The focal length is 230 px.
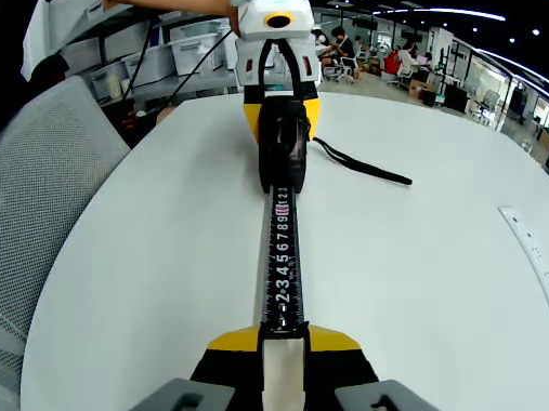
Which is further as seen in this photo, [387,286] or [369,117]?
[369,117]

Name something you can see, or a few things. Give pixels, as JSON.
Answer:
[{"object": "grey mesh chair", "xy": [12, 223]}]

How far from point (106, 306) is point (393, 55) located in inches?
208.37

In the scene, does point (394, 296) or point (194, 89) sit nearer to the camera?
point (394, 296)

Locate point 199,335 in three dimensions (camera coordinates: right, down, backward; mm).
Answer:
(-51, 85, -127)

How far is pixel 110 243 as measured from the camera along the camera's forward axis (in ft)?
0.610

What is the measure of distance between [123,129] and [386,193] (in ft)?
3.095

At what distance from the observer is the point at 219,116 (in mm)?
417

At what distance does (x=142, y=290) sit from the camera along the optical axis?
151 mm

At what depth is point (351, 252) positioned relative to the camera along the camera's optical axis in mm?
175

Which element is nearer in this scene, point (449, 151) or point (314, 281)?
point (314, 281)

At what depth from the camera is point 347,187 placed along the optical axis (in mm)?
237

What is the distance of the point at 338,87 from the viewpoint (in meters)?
3.344

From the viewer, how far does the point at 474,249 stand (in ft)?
0.543

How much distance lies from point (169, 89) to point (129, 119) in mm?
305

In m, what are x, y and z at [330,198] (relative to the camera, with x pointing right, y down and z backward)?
(0.056, -0.007, -0.225)

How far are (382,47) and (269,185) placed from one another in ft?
18.885

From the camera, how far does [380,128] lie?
0.369 meters
